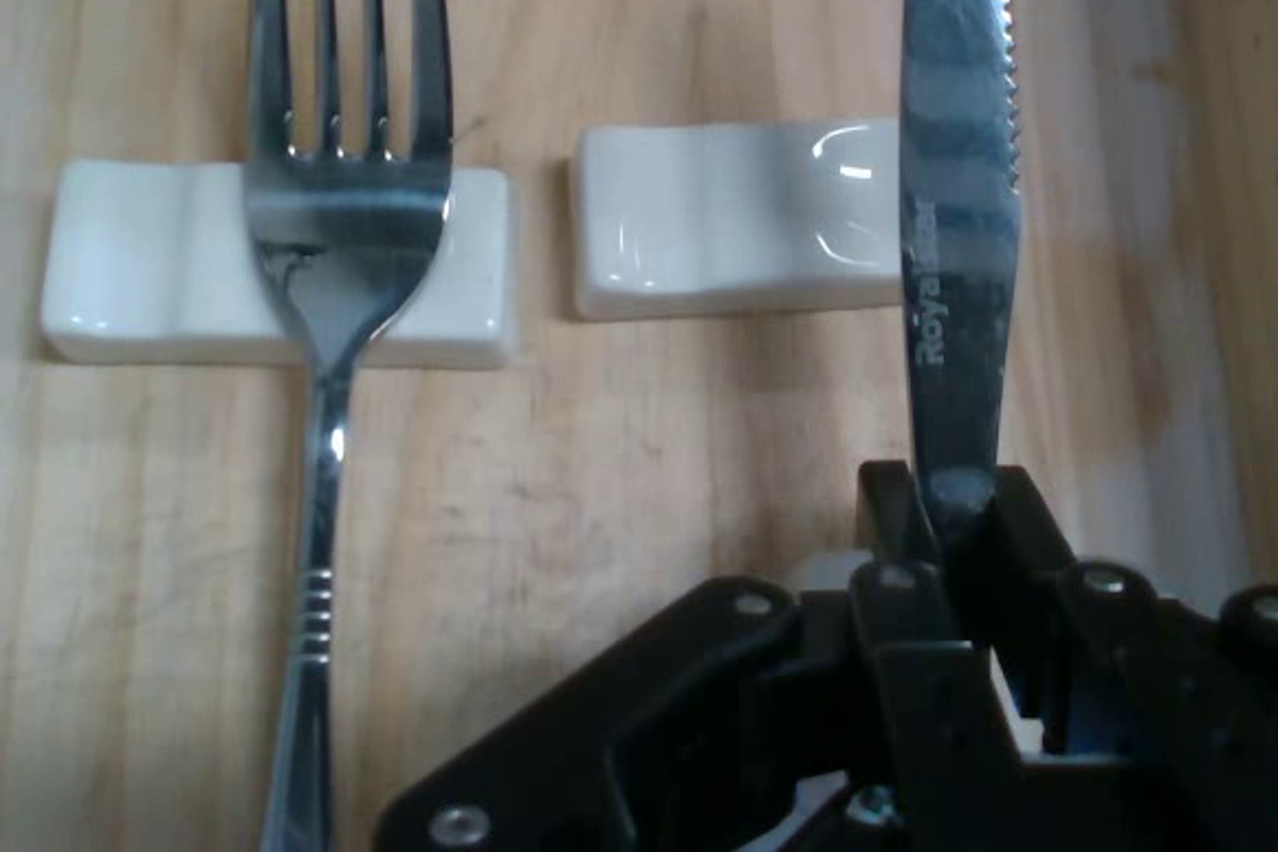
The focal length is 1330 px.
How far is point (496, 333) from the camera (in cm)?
22.9
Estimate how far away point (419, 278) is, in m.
0.225
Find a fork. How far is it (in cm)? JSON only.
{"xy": [342, 236], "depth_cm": 22.3}
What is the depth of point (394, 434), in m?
0.236
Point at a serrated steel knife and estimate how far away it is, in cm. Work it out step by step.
Location: (962, 216)
Edges: (900, 181), (1017, 181)
Apparent size = 1017 - 900 = 117 px
Actual size: about 1.4 cm
Distance from the camera = focal length * actual size / apparent size = 1330 * 1.4 / 117 = 15.9 cm
